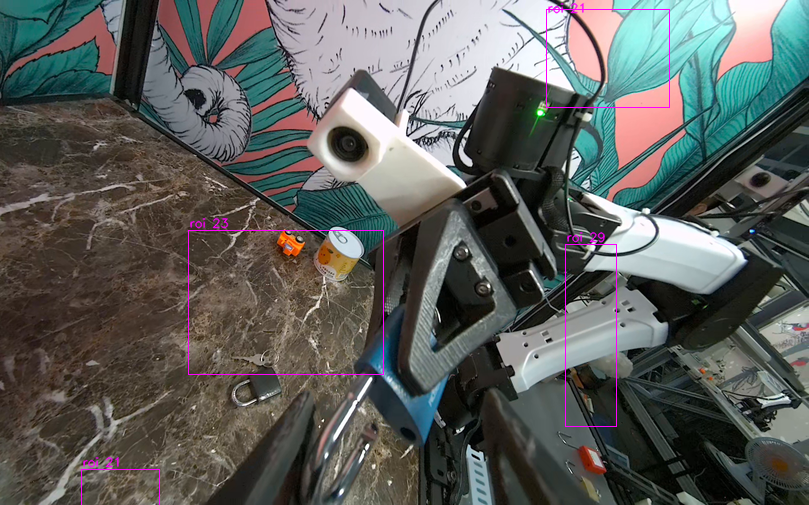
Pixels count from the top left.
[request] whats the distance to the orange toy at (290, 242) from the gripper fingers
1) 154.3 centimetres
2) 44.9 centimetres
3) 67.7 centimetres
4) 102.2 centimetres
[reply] 2) 44.9 centimetres
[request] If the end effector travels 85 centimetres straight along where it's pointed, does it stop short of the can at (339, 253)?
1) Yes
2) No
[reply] 2) No
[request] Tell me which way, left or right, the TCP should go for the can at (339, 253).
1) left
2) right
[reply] 1) left
